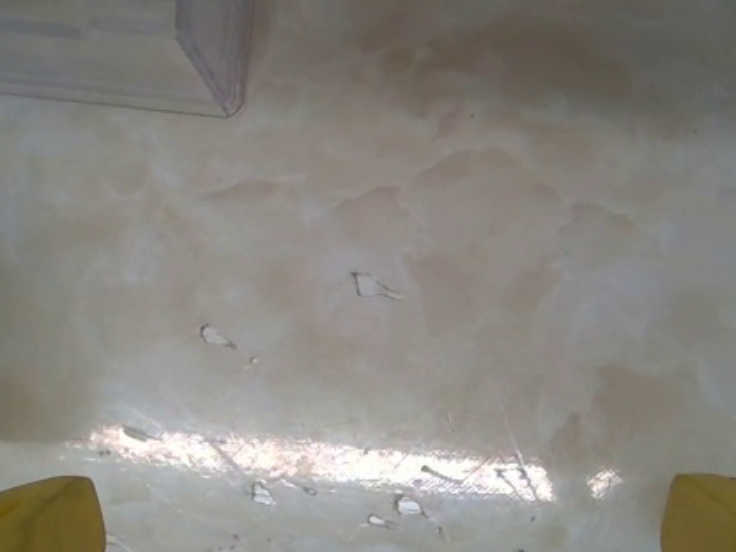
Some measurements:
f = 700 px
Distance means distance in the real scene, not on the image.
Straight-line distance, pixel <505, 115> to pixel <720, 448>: 121 millimeters.
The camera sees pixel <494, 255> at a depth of 208 millimeters.
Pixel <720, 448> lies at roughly 211 millimeters from the camera.
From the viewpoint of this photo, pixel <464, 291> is 211 millimeters away.
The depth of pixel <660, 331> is 207 millimeters.
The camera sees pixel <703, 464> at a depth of 213 millimeters.
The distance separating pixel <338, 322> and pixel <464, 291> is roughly 40 millimeters.
